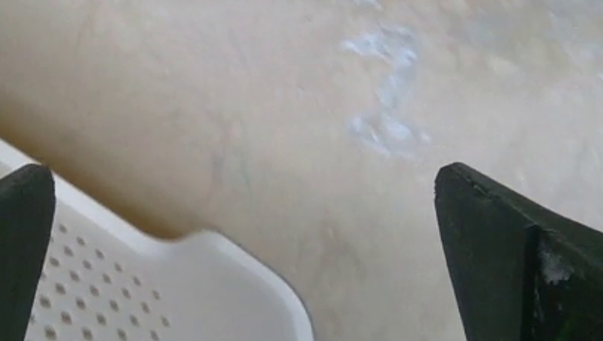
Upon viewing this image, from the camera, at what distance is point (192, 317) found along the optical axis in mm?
284

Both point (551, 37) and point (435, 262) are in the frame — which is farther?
point (435, 262)

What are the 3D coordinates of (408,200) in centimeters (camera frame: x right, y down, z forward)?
(4.8, 1.3, 29.8)

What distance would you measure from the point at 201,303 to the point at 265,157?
0.073 metres

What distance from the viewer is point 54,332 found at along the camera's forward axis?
0.237m

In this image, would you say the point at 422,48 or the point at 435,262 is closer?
the point at 422,48

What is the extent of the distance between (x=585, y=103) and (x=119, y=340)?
0.207m

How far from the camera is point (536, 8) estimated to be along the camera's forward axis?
0.258 m

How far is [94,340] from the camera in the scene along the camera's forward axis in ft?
0.802

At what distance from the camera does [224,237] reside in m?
0.329

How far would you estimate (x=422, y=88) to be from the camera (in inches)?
11.00

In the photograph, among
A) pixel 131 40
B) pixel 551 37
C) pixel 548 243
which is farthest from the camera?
pixel 131 40

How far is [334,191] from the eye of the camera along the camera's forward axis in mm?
305

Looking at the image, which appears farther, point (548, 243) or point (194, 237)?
point (194, 237)

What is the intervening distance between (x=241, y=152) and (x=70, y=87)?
0.097 meters

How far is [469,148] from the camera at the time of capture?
28.4 cm

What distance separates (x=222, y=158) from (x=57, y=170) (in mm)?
97

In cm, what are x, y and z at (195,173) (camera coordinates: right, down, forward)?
(-5.3, 0.1, 32.0)

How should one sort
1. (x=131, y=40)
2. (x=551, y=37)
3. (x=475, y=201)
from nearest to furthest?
(x=475, y=201), (x=551, y=37), (x=131, y=40)

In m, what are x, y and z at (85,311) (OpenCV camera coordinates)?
(-0.085, 0.055, 0.252)

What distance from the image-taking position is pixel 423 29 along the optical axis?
27.0 cm

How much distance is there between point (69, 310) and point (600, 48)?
0.759 ft

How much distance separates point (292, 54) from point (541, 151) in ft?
0.371
